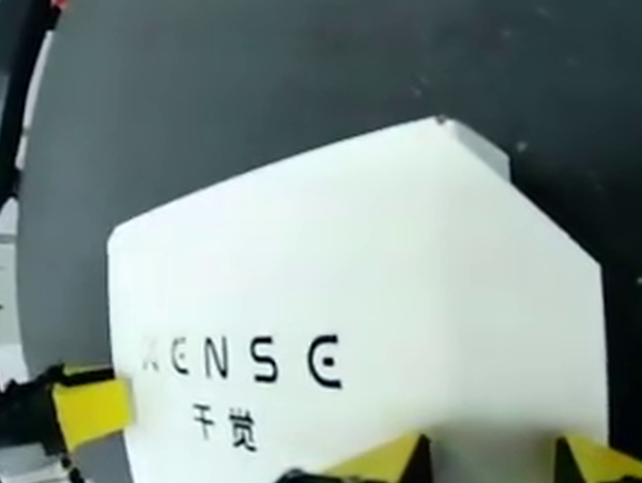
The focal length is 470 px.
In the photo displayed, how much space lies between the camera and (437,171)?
11.8 cm

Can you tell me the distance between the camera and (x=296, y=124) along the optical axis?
206mm

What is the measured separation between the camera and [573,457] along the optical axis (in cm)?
8.0

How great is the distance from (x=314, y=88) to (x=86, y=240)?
0.285 metres

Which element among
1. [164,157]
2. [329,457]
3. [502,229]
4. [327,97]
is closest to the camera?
[502,229]

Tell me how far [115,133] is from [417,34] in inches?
11.03

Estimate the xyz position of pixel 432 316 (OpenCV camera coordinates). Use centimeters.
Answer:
(2.8, 1.9, 11.6)

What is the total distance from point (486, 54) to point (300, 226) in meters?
0.086

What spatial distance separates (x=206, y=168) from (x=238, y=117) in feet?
0.111

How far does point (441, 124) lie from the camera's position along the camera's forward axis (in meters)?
0.117

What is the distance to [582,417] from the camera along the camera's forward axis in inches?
3.75

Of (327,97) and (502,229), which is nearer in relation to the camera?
(502,229)

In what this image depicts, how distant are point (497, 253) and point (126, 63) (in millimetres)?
370

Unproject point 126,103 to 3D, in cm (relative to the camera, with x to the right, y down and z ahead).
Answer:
(-16.5, -10.6, 34.7)

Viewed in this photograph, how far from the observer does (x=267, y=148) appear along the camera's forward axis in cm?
21.7

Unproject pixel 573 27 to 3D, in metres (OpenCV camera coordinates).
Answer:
(0.078, -0.073, 0.127)

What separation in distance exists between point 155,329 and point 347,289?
0.114 m

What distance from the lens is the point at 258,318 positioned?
0.156 meters

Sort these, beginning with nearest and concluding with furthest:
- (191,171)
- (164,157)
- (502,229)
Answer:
(502,229), (191,171), (164,157)

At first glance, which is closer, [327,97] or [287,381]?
[287,381]

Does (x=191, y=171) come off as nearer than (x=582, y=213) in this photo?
No

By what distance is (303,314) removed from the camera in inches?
5.63

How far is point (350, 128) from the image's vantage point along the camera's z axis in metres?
0.185
